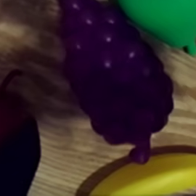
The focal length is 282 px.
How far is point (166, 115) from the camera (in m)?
0.200
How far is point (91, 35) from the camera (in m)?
0.176
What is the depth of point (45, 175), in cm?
24.4
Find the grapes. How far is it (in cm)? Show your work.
Location: (115, 72)
Endpoints: (74, 93), (151, 48)
Span in the image = √((151 − 74)² + (93 − 48)²) = 89 px
Real span ≈ 6.1 cm
Distance from the camera = focal length × real span / span in the image = 282 × 6.1 / 89 = 19.3 cm
